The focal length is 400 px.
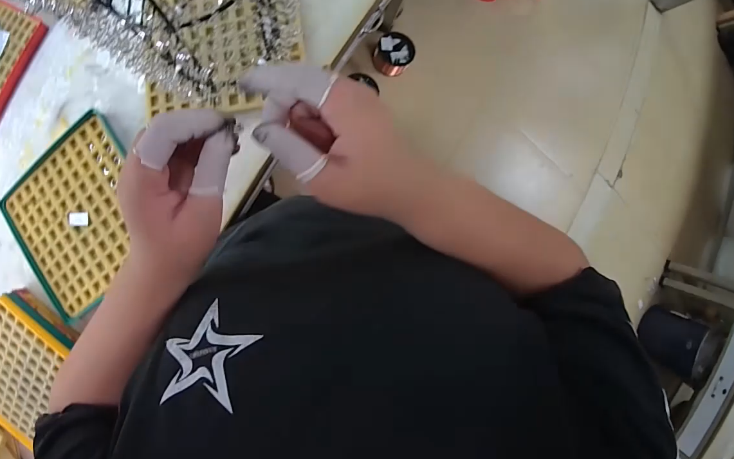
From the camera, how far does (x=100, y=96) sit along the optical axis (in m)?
0.529

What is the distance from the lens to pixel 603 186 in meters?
1.506

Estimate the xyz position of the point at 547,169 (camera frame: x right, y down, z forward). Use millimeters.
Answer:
(735, -244, 1459)

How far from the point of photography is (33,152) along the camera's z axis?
510 millimetres

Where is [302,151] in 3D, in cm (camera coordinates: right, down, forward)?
(-3.6, -4.5, 22.2)

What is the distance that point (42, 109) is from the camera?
50.1cm

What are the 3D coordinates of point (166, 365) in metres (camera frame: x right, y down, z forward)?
(-0.120, 0.083, 0.208)

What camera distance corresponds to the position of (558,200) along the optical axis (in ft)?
4.830

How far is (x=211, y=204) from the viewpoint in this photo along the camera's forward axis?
0.221 metres

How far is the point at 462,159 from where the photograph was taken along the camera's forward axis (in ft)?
4.612

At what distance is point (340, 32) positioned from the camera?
585 millimetres

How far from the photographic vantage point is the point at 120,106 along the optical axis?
1.764 ft
